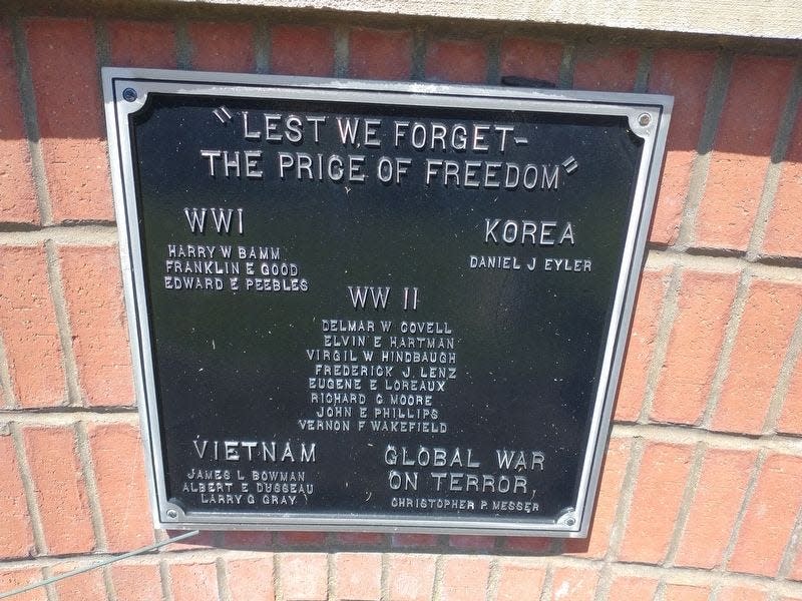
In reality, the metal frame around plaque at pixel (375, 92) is 500 mm wide.
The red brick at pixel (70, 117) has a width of 62 mm.
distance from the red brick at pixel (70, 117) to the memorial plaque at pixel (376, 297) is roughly 343 mm
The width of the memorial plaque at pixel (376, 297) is 507 mm.
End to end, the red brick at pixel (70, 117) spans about 193 mm.
